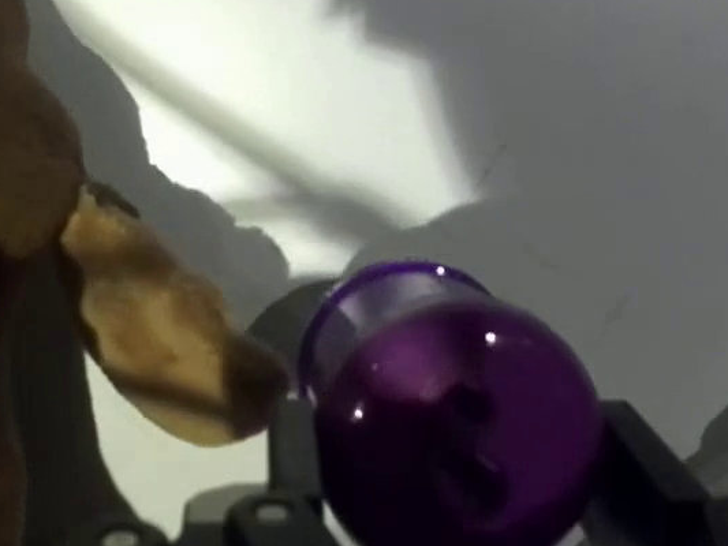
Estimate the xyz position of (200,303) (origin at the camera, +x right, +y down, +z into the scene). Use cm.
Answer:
(-3.2, 0.6, 19.0)

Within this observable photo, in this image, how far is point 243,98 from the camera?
228mm

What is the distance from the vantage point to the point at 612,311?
0.791ft

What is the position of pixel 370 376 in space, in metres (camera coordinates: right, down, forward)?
(0.001, 0.015, 0.149)

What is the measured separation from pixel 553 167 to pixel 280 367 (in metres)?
0.08

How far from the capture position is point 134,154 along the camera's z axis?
0.23 m

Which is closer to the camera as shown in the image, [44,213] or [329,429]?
[329,429]

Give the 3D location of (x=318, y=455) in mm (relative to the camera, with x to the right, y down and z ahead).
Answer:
(-7, 28, 152)

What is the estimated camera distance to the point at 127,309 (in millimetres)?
193

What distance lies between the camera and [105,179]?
23.0 centimetres

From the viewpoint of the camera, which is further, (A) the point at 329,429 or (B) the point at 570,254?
(B) the point at 570,254

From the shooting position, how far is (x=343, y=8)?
225 millimetres

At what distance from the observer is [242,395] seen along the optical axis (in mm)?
190

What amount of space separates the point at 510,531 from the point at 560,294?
0.318ft

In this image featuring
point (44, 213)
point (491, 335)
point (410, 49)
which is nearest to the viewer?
point (491, 335)

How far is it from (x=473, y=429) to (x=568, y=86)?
0.11 meters

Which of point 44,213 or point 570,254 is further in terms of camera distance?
point 570,254

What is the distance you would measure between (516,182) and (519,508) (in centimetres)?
10.1

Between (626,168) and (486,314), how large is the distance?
0.10 m

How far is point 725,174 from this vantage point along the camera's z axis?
0.773 feet

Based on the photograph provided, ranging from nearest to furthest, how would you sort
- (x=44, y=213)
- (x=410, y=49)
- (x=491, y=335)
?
(x=491, y=335) < (x=44, y=213) < (x=410, y=49)

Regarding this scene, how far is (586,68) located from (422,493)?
0.391ft

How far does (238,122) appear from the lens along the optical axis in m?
0.23
